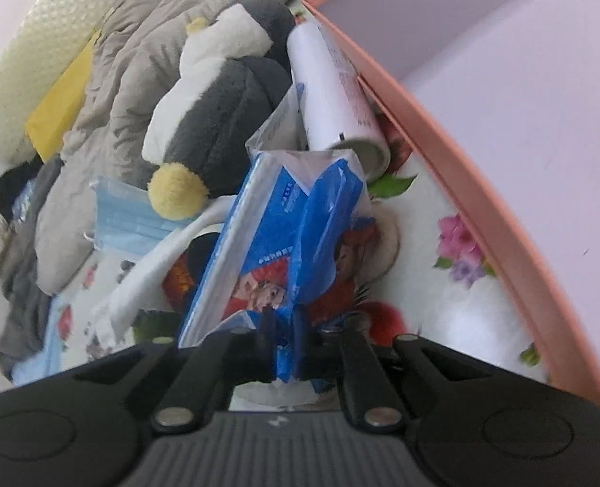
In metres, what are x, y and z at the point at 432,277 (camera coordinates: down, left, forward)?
(0.023, -0.088, 0.222)

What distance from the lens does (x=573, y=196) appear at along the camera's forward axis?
0.569 ft

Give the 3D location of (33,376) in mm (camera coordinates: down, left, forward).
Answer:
(304, 584, 583)

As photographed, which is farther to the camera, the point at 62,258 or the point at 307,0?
the point at 62,258

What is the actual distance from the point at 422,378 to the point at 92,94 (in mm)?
991

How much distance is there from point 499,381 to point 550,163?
189mm

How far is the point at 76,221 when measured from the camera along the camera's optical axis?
0.561m

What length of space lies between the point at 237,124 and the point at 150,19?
0.582 m

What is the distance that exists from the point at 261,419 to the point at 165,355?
0.038 m

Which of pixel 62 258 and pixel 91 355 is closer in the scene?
pixel 91 355

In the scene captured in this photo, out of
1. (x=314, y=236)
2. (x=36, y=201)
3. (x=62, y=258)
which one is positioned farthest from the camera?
(x=36, y=201)

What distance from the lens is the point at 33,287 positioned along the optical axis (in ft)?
2.194

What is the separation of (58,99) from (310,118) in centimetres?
159.2

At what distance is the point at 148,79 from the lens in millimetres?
465

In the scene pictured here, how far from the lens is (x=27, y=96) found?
127.8 centimetres

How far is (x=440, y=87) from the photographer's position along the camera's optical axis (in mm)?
265

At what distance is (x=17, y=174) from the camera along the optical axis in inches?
54.06

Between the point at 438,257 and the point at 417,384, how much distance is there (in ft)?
0.527

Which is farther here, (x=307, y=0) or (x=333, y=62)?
(x=333, y=62)

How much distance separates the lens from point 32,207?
0.808 meters

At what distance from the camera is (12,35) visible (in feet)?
3.623

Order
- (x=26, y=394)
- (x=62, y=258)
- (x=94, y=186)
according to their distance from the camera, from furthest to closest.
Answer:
(x=62, y=258)
(x=94, y=186)
(x=26, y=394)

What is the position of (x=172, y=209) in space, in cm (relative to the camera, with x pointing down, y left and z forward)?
(-2.8, 10.6, 28.4)
